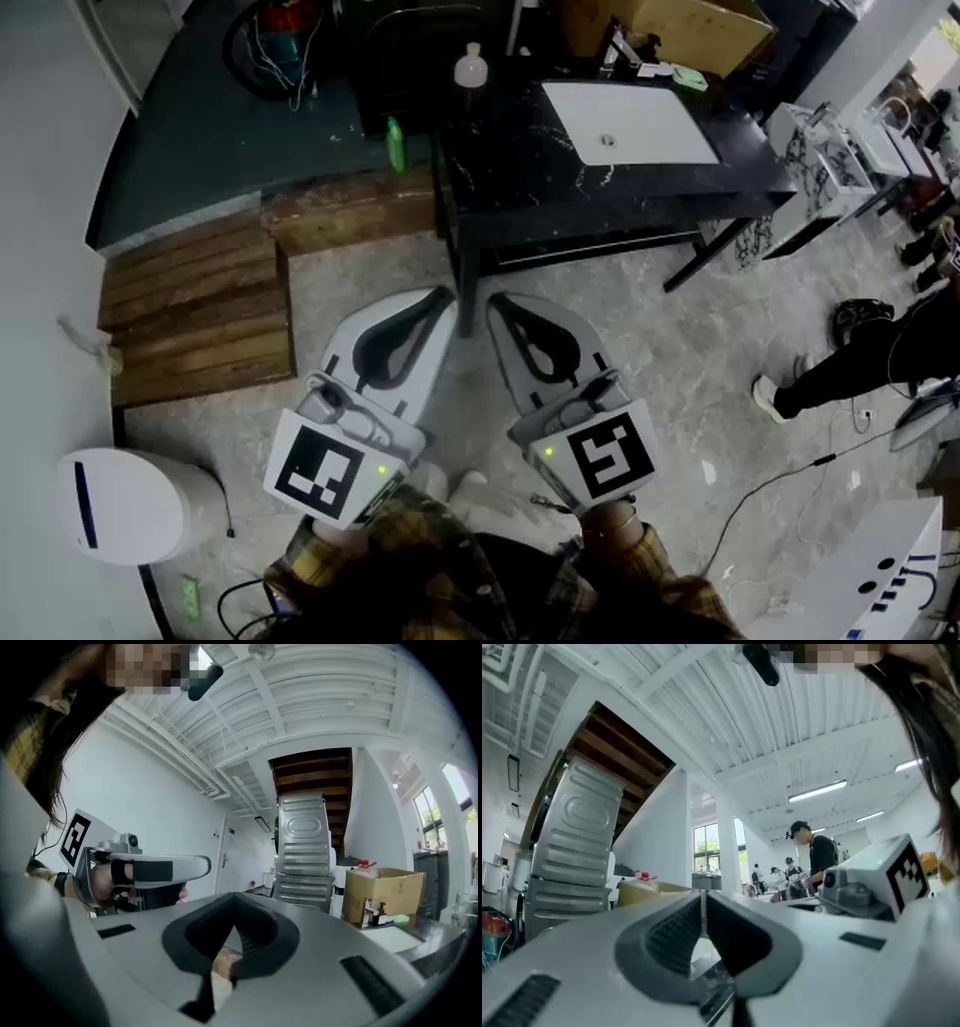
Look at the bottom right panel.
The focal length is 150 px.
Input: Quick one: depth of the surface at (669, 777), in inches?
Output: Its depth is about 81 inches.
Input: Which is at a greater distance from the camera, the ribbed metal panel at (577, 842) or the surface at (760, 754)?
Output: The more distant is the surface at (760, 754).
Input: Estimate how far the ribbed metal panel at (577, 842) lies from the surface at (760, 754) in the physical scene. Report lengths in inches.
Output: Best guess: 95 inches.
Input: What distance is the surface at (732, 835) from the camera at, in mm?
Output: Roughly 2399 millimetres.
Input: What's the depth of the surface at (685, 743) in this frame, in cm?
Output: The surface at (685, 743) sits about 158 centimetres away.
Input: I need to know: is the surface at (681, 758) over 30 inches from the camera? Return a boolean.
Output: True
